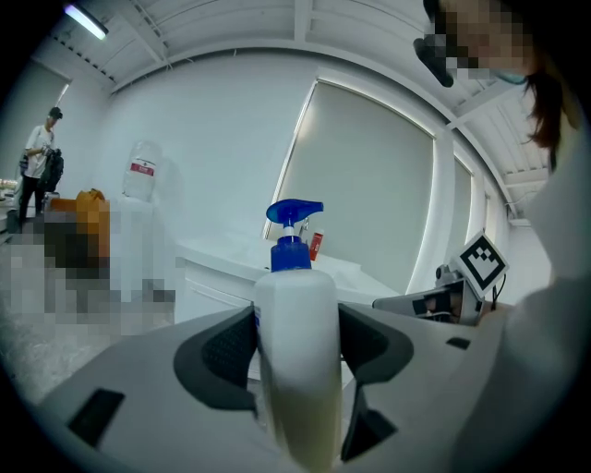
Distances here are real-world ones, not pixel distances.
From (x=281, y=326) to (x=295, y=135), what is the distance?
1.36 meters

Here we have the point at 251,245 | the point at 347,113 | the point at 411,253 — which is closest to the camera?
the point at 251,245

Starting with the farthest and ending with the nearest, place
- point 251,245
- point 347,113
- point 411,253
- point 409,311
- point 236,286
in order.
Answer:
point 411,253, point 347,113, point 251,245, point 236,286, point 409,311

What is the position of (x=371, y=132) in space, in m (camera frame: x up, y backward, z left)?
(1.083, -1.129, -0.784)

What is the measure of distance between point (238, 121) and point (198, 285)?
4.133 ft

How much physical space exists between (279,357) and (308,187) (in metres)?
1.16

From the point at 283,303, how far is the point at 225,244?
26.52 inches

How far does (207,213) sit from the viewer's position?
36.74 inches

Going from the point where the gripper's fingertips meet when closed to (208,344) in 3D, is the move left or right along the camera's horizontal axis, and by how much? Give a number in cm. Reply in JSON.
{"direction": "left", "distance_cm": 5.2}

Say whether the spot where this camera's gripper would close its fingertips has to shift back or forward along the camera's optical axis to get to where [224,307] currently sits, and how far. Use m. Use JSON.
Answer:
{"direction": "forward", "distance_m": 0.373}

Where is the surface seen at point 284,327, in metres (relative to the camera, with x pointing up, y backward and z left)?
(-0.061, -0.085, 0.007)

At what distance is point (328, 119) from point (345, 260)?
4.427 ft

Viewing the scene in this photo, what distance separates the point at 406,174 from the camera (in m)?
1.19

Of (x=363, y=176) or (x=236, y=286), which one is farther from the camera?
(x=363, y=176)

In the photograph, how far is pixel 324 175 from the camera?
3.691 feet

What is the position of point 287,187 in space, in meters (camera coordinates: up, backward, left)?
(0.409, -1.109, 0.064)

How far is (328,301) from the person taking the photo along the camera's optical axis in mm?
92

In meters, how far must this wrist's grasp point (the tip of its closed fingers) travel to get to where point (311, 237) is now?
1.04

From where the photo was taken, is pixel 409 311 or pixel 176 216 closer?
pixel 409 311

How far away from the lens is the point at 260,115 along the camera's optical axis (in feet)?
3.09

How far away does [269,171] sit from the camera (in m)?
0.96

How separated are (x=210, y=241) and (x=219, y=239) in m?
0.12

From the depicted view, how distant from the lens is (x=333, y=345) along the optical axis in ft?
0.28

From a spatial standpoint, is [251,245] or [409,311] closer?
[409,311]

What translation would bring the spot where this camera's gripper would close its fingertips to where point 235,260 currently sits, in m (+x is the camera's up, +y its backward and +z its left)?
(-0.027, -0.346, 0.216)

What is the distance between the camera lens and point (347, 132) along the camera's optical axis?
1112 mm

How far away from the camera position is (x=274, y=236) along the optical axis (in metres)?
1.10
